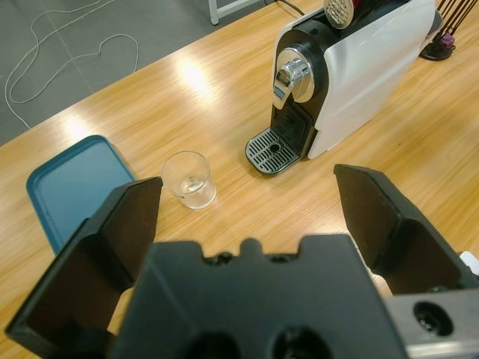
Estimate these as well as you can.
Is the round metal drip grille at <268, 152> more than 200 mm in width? No.
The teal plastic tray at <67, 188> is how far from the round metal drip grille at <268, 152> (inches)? 14.9 in.
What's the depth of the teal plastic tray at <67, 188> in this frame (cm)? 41.2 cm.
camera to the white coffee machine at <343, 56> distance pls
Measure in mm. 235 mm.
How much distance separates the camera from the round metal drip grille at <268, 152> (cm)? 40.3 cm.
